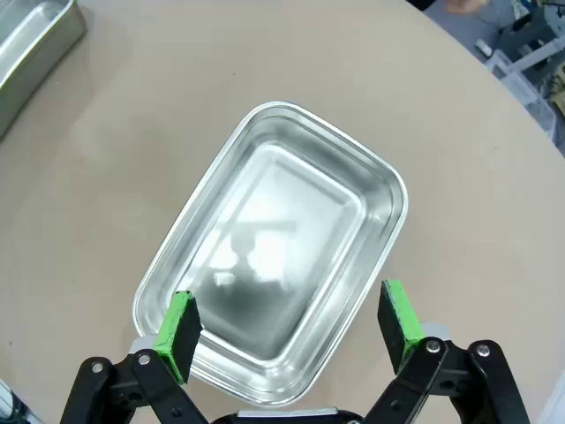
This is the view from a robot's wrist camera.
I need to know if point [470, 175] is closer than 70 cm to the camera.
Yes.
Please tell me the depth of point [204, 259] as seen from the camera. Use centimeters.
23.6 cm.
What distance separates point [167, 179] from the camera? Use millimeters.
241 mm.
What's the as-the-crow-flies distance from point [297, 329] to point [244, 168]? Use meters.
0.133 m.
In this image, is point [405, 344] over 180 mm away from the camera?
No.
